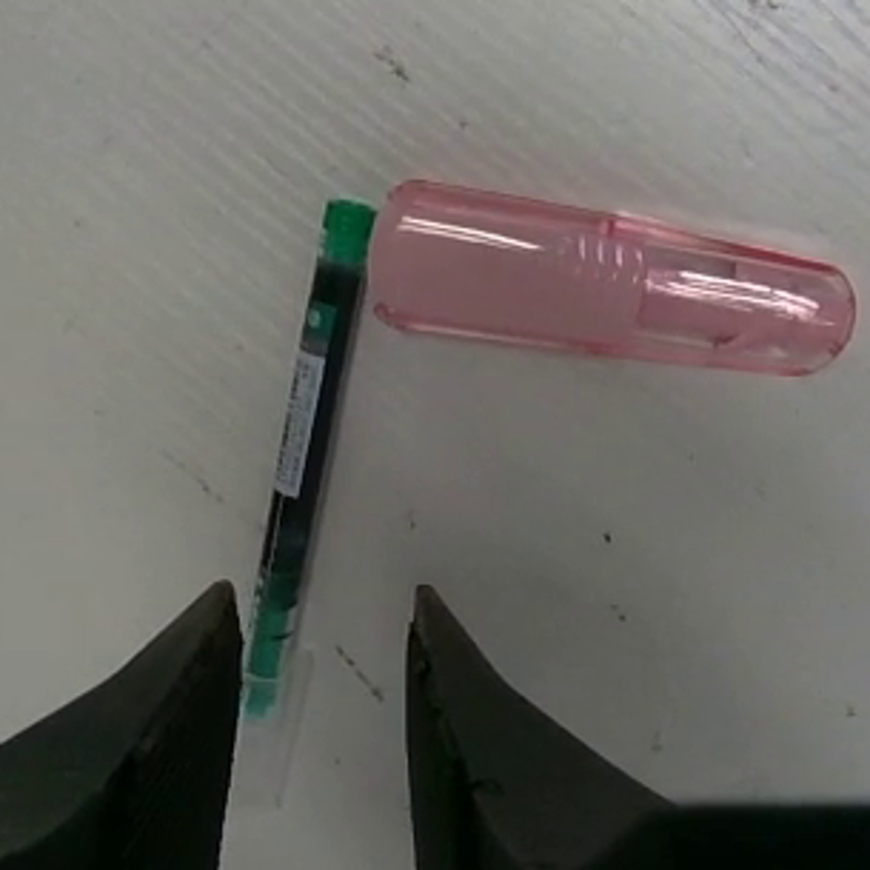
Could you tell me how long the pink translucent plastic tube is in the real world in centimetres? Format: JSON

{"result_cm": 8.6}

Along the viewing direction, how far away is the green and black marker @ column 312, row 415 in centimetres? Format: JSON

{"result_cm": 22.2}

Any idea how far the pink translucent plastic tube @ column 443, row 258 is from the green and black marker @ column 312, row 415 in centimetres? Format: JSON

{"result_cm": 4.2}

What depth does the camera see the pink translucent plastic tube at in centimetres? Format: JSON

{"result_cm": 20.0}

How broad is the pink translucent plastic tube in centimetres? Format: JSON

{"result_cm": 2.4}

